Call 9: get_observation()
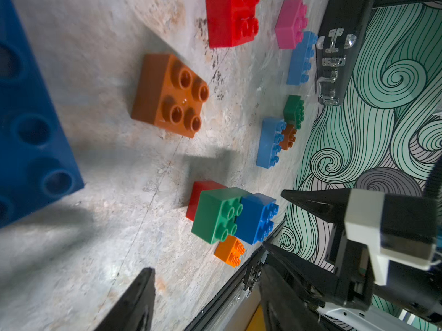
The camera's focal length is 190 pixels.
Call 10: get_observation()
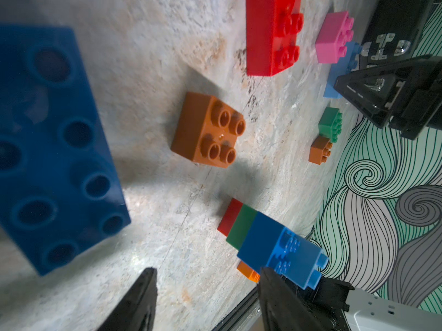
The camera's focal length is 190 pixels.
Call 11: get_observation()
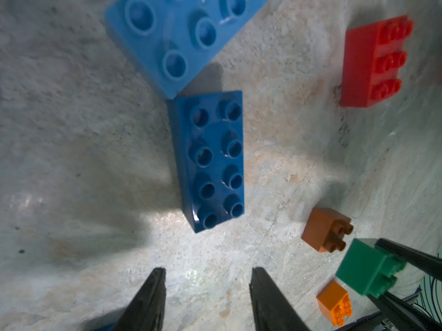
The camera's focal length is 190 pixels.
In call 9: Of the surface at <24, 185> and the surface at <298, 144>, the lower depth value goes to the surface at <24, 185>.
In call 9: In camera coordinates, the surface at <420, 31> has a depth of 616mm.
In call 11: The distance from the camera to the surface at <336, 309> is 230mm.
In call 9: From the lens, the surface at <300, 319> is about 63mm away.
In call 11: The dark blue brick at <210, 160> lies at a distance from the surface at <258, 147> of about 52mm.
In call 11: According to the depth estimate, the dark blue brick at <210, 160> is 84mm from the camera.
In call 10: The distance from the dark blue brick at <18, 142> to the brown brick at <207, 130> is 68mm.
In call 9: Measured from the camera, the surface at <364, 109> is 679mm away.
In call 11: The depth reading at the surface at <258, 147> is 126mm.
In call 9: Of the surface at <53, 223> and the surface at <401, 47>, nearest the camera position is the surface at <53, 223>.
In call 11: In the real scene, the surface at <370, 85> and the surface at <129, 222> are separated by 174mm, point to point.
